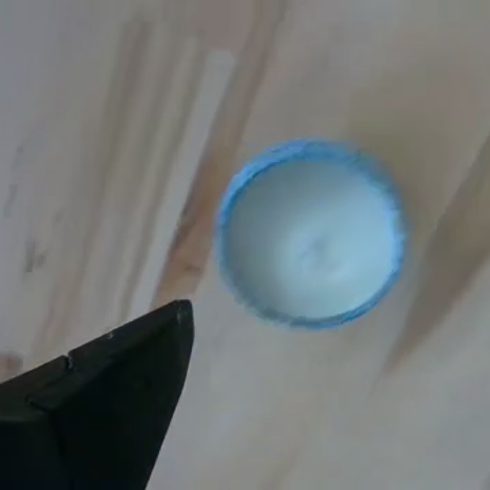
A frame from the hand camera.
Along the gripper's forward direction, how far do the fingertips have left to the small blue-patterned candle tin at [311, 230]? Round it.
0.05 m
